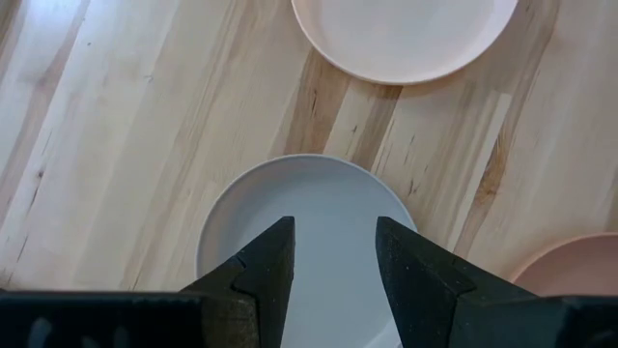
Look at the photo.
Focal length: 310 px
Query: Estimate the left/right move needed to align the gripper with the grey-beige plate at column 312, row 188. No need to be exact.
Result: 1cm to the left
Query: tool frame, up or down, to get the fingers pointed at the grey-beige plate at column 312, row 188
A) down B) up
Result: A
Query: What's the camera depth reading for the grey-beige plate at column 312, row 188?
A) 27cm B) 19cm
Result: A
